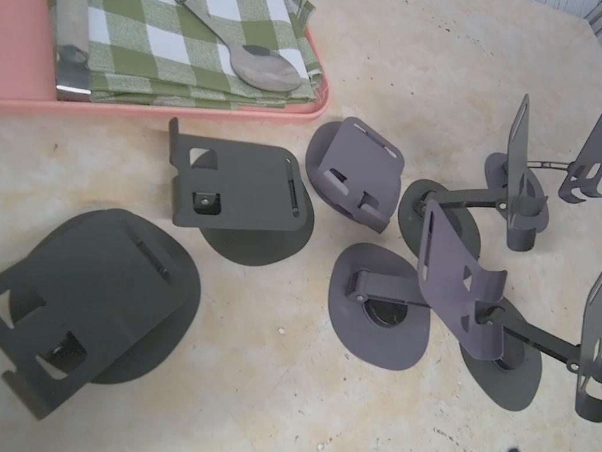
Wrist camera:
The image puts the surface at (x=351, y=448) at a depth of 219 millimetres.
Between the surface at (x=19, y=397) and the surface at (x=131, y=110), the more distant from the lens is the surface at (x=131, y=110).
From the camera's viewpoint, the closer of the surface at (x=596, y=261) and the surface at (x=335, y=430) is the surface at (x=335, y=430).
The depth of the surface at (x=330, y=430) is 218 millimetres.
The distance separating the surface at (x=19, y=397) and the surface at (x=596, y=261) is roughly 495 millimetres.
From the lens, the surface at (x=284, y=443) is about 205 millimetres away.
